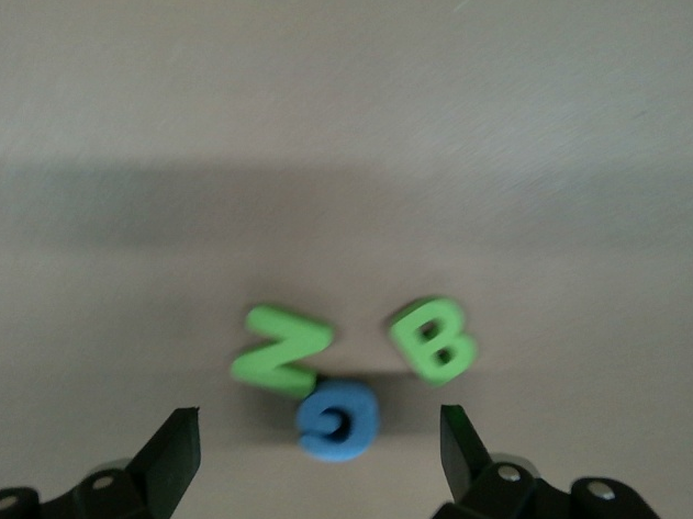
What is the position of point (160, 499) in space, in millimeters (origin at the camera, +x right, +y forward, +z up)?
(-52, 118, -68)

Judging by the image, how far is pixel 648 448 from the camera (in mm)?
178

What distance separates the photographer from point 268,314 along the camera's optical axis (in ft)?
0.518

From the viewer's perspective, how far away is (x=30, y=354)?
6.50 inches

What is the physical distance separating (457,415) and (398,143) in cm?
9.5

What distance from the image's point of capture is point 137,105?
147 millimetres

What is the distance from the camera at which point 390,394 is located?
0.562ft

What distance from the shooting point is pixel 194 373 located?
16.8 cm

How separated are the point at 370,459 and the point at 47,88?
185mm

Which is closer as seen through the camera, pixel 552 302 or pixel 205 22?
pixel 205 22

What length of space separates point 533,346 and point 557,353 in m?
0.011

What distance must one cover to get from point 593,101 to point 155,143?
0.513 ft

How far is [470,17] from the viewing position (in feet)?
0.472

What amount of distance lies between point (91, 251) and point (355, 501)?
0.148 metres

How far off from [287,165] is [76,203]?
3.08 inches

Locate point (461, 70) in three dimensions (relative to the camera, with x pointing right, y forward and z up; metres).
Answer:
(0.040, 0.147, 0.066)

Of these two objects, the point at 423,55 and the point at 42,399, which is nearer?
the point at 423,55

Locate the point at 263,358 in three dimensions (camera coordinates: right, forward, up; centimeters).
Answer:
(-3.2, 16.1, -3.8)

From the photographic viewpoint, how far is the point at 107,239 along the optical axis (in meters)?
0.157

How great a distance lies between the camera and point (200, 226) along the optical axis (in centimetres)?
15.6
